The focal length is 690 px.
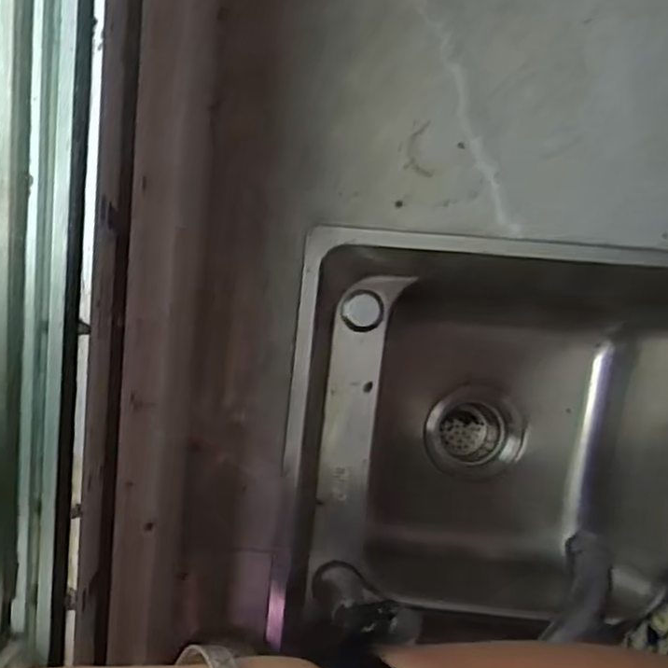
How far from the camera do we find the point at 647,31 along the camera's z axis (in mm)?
669

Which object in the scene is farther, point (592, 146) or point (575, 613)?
point (592, 146)

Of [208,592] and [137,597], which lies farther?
[208,592]

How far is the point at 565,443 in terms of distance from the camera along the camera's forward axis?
83.3 cm

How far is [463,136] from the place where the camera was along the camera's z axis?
2.178 ft

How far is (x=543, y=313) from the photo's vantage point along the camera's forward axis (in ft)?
2.838

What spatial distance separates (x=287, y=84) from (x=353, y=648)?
534 mm

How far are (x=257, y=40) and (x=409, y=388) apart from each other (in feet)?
1.307

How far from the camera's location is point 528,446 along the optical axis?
86.2cm

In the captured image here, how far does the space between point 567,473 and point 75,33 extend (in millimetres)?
684

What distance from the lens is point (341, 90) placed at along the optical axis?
25.83 inches

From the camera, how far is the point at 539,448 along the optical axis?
0.852 m

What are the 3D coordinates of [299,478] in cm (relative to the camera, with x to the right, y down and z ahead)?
(-3.3, 13.4, 62.9)

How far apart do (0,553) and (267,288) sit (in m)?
0.362

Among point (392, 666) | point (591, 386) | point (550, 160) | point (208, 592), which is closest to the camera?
point (392, 666)

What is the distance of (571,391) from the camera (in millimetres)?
842

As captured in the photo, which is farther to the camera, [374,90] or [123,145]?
[374,90]

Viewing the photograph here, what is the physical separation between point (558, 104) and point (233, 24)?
11.08 inches

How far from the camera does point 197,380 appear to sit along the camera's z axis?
0.628 meters

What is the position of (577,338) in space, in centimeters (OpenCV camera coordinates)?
(25.9, 1.4, 84.5)

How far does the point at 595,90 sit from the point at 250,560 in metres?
0.498

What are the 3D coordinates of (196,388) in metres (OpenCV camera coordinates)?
(-0.128, 0.051, 0.627)

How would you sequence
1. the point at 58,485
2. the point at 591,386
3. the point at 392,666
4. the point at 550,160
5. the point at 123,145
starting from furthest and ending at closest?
the point at 591,386 → the point at 550,160 → the point at 123,145 → the point at 58,485 → the point at 392,666
